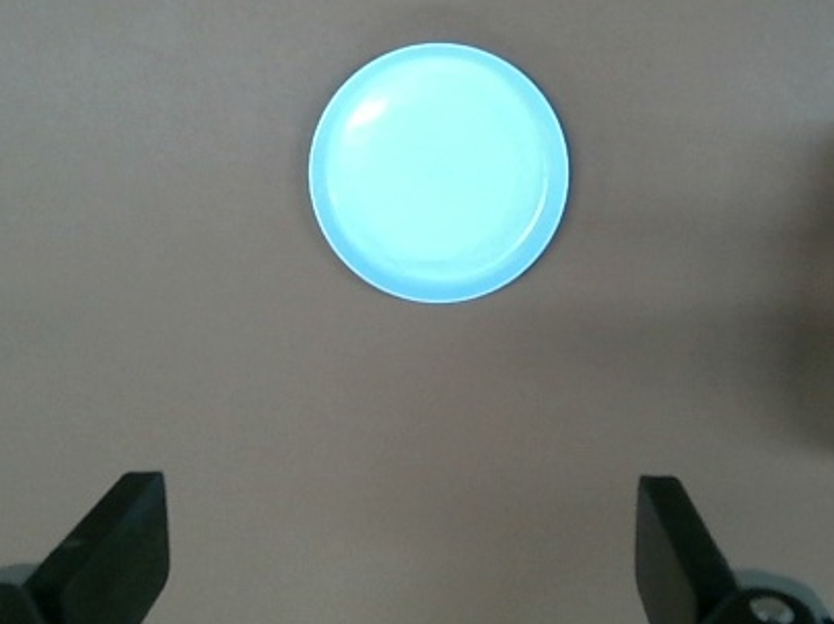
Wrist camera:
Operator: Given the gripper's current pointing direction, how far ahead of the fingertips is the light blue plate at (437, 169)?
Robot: about 43 centimetres
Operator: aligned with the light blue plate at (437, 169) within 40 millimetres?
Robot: no
